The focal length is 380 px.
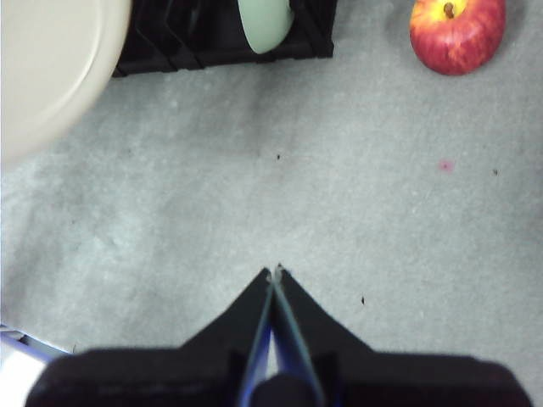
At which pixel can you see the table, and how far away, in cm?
[356,195], 35.1 cm

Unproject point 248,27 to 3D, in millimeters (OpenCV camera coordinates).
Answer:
(-25, -143, 313)

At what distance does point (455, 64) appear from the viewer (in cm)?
30.3

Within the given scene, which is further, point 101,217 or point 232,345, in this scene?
point 101,217

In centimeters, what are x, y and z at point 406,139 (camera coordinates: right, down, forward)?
(11.5, -5.6, 34.4)

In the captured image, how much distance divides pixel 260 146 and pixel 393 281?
19.3 centimetres

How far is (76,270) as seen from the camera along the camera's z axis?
1.600ft

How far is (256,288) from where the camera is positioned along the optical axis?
0.11m

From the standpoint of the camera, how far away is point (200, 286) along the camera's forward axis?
0.40 meters

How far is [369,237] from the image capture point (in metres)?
0.34

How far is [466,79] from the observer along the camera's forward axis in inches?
13.18

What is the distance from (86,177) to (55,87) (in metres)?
0.30

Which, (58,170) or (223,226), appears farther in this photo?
(58,170)

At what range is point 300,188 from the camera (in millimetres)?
378

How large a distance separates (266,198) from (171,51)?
22.8cm

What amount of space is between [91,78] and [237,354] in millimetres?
235

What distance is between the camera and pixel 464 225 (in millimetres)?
308
